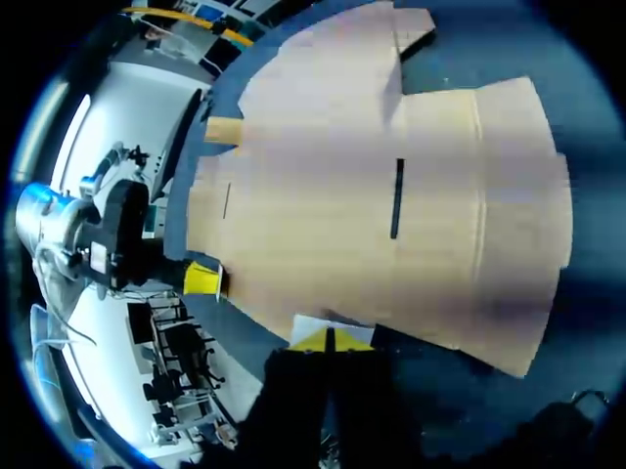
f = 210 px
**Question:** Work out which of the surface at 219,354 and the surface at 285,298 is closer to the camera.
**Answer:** the surface at 285,298

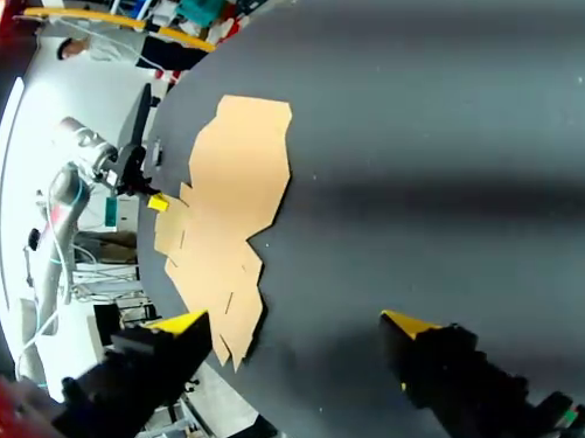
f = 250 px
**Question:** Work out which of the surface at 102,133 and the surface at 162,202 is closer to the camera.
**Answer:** the surface at 162,202

